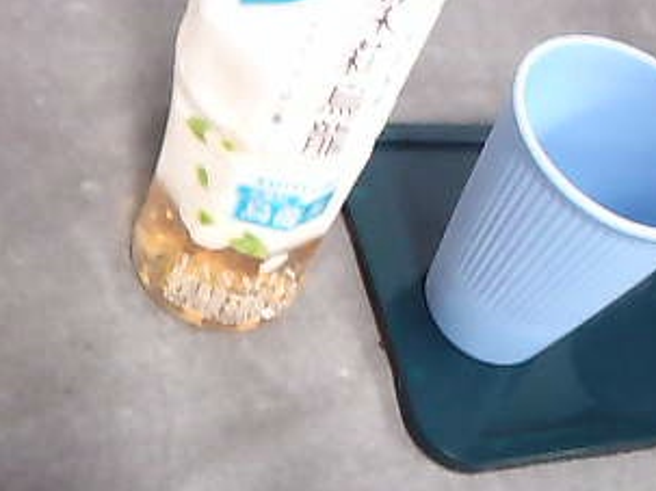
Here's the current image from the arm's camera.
nearest pick (the spot at pixel (x=457, y=16), the spot at pixel (x=533, y=115)):
The spot at pixel (x=533, y=115)
which nearer the spot at pixel (x=94, y=399) vs the spot at pixel (x=388, y=141):
The spot at pixel (x=94, y=399)
the spot at pixel (x=31, y=316) vs the spot at pixel (x=390, y=189) farther:
The spot at pixel (x=390, y=189)
sensor-to-spot at pixel (x=644, y=306) distance:
42.4 cm
3D distance between the spot at pixel (x=533, y=115) and the spot at pixel (x=388, y=141):
10.2 cm
